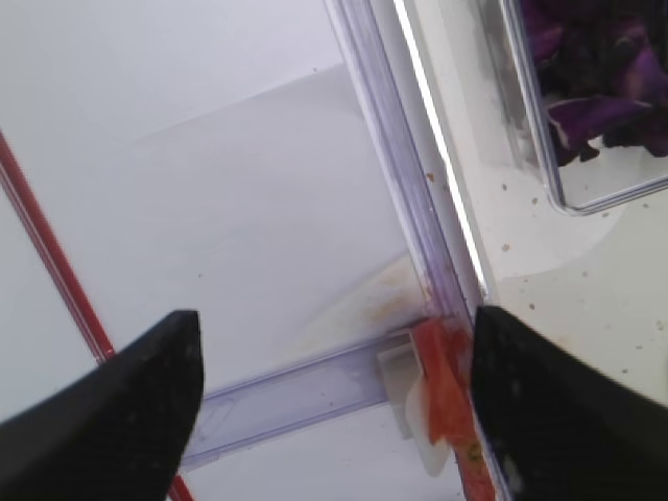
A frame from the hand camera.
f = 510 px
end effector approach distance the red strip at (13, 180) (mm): 121
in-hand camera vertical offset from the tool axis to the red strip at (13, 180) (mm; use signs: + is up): 5
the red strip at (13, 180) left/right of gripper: left
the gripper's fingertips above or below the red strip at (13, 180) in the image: below
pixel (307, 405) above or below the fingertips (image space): below
